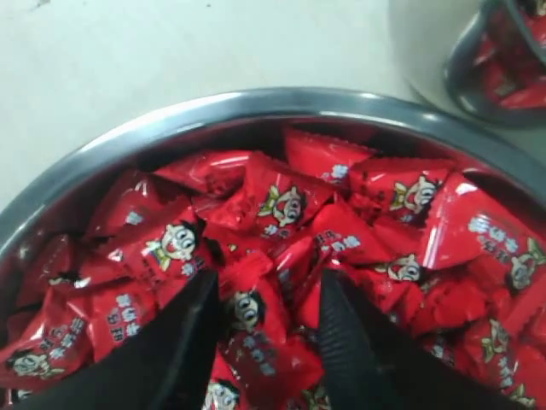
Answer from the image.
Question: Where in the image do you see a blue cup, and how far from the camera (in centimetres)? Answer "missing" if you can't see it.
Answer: missing

